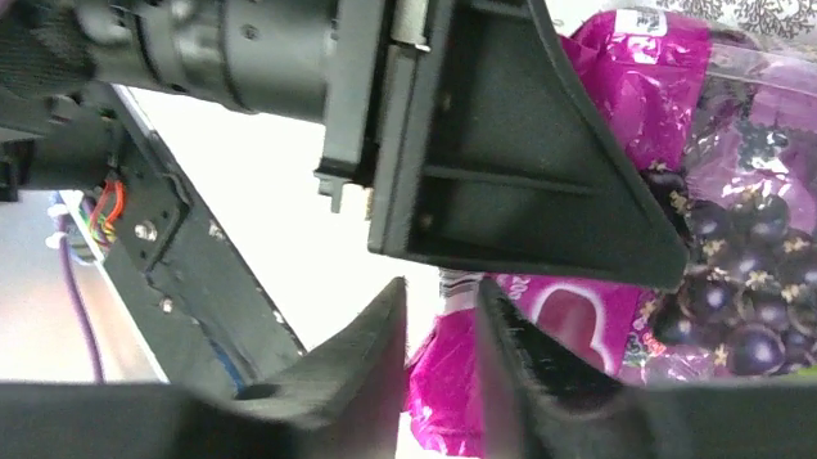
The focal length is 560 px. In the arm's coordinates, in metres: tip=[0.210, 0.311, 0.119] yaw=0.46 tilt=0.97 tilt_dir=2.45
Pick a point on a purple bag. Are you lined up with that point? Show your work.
Purple bag: at (800, 145)
Going straight down, the gripper lands at: (575, 256)
Offset right in the image ≈ 0.082 m
Offset up in the image ≈ 0.037 m
Image right, in the arm's axes = (cos(yaw), sin(yaw)) = (cos(0.46), sin(0.46)) = (0.896, 0.444)
Image up, in the arm's axes = (-sin(yaw), cos(yaw)) = (-0.444, 0.896)
Move = offset right · image right + offset up · image up = 0.082 · (0.896, 0.444) + 0.037 · (-0.444, 0.896) = (0.057, 0.070) m
Goal = tip + move = (0.210, 0.311) + (0.057, 0.070) = (0.267, 0.381) m
Distance to move = √(0.057² + 0.070²) = 0.090 m
Lined up (within 0.02 m)? 0.090 ≥ 0.02, so no
